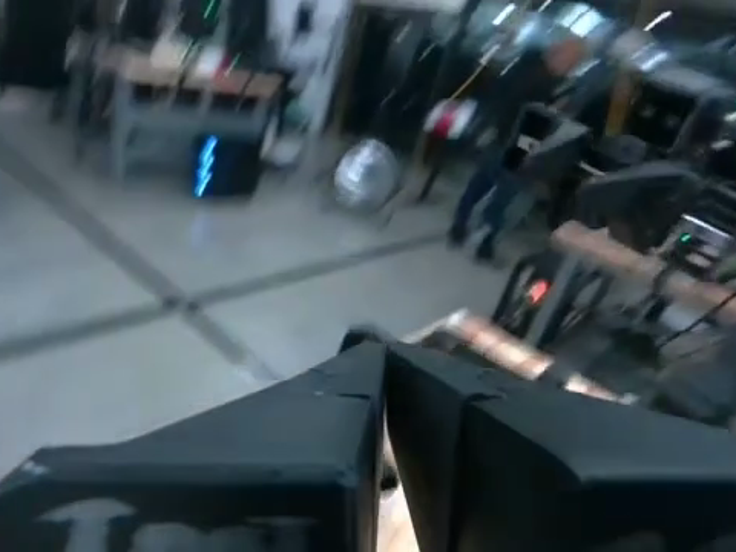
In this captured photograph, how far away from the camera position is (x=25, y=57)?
3426 millimetres

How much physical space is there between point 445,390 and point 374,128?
4679 mm

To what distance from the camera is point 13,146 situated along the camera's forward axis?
11.490 ft

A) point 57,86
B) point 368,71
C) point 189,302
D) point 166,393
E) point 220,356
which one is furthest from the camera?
point 368,71

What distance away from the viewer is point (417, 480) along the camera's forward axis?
8.1 cm

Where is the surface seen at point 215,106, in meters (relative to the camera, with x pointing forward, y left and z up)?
(3.551, 1.111, 1.230)

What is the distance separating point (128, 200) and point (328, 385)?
359.8 centimetres

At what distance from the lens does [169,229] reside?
302.2cm

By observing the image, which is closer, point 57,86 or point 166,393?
point 166,393

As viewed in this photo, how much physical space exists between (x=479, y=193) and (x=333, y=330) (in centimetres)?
187.6

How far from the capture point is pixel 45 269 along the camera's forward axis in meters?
2.29

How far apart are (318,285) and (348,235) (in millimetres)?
938

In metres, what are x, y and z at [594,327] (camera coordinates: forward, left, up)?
(2.714, -1.201, -0.275)

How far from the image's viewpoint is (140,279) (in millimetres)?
2440

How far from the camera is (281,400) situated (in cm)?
6.1

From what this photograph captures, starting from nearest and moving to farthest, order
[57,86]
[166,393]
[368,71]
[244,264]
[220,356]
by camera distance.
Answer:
[166,393]
[220,356]
[244,264]
[57,86]
[368,71]

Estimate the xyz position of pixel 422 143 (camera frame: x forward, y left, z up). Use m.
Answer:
(4.532, -0.482, 1.196)

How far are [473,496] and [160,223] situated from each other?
130.43 inches

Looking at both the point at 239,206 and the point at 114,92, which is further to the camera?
the point at 239,206

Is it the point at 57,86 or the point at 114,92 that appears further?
the point at 57,86

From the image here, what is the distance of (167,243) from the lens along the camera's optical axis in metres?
2.87

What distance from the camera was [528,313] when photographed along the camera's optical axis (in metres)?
2.54

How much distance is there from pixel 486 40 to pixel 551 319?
9.415 ft
